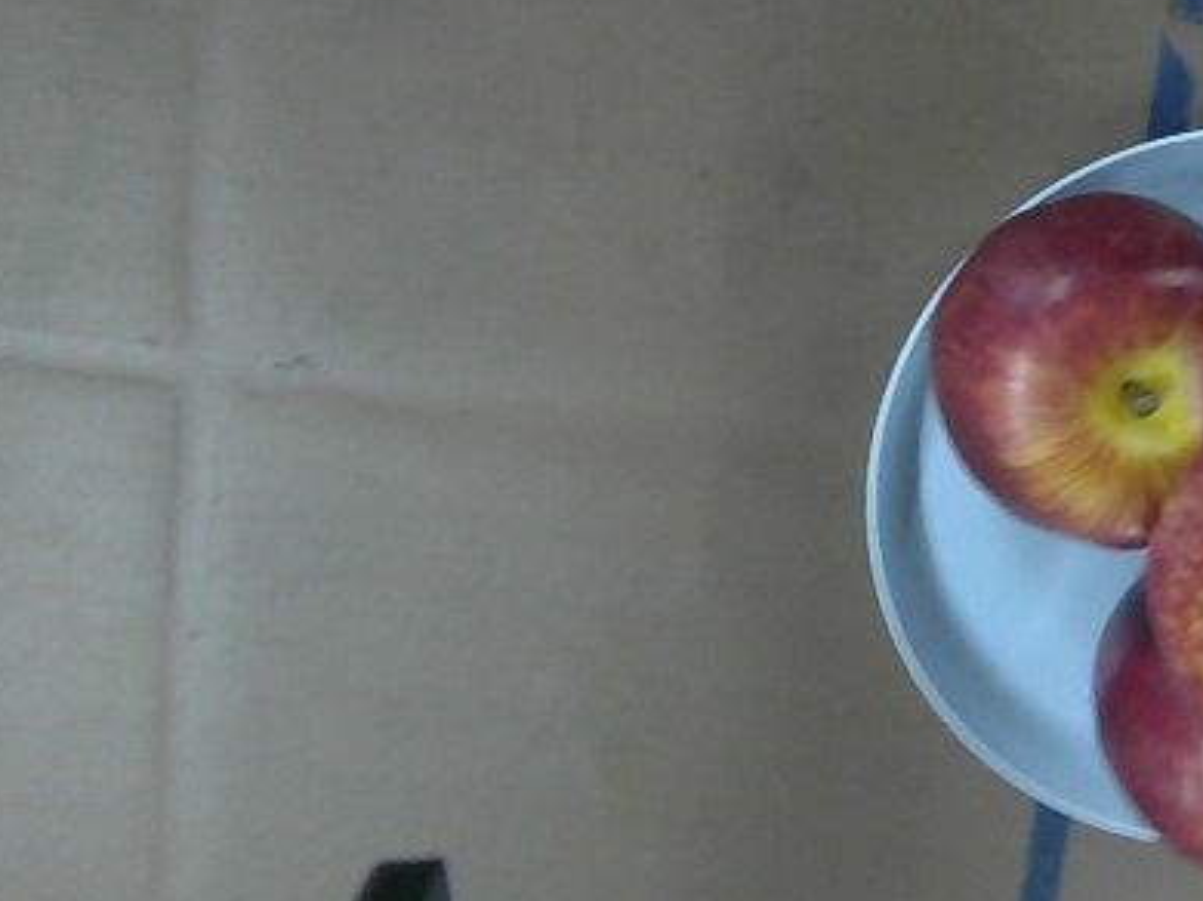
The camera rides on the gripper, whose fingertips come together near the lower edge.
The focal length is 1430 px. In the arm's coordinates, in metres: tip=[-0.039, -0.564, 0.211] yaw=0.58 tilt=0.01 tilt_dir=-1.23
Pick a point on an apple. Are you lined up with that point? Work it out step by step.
Apple: pixel (1108, 331)
Going straight down, the gripper lands at: (829, 505)
Error right in the picture ≈ 0.055 m
Error up in the picture ≈ 0.050 m
Picture right, in the arm's axes = (cos(yaw), sin(yaw)) = (cos(0.58), sin(0.58)) = (0.836, 0.548)
Picture up, in the arm's axes = (-sin(yaw), cos(yaw)) = (-0.548, 0.836)
Move = error right × picture right + error up × picture up = 0.055 × (0.836, 0.548) + 0.050 × (-0.548, 0.836) = (0.019, 0.072) m
Goal = tip + move = (-0.039, -0.564) + (0.019, 0.072) = (-0.020, -0.492) m
Length of the move = √(0.019² + 0.072²) = 0.074 m
Lined up (within 0.02 m)? 0.074 ≥ 0.02, so no
